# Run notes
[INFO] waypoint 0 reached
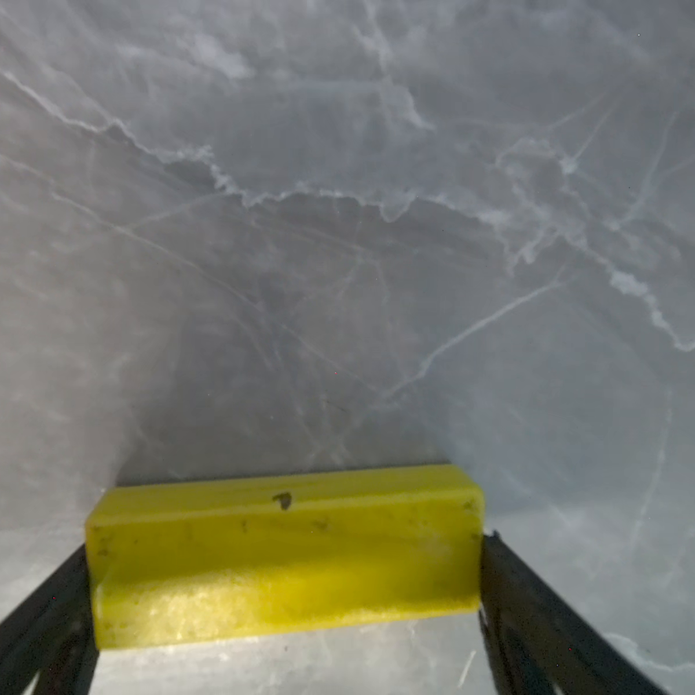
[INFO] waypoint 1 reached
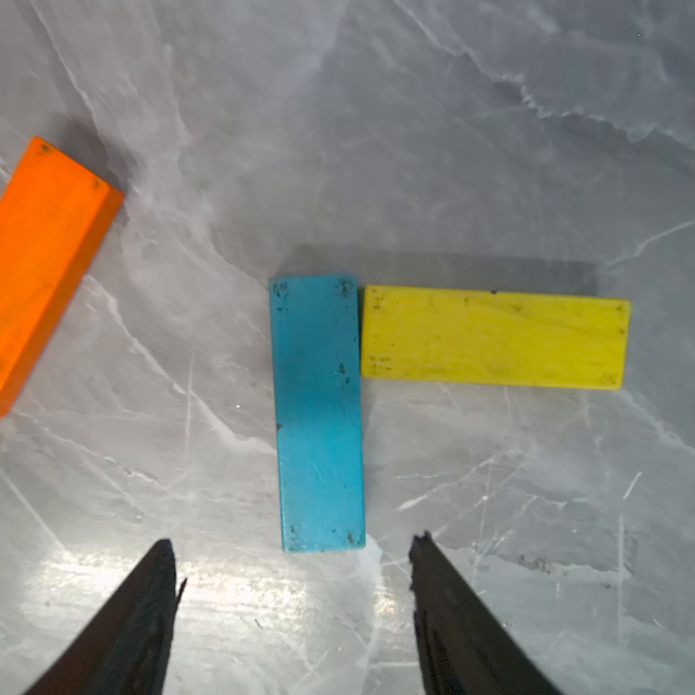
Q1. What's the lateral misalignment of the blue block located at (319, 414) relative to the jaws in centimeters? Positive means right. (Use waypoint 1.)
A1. 0.7

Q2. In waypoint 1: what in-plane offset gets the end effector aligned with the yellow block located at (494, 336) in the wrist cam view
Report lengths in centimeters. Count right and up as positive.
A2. (6.6, 3.0)

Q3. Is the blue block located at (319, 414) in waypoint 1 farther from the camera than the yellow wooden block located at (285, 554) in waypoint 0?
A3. yes

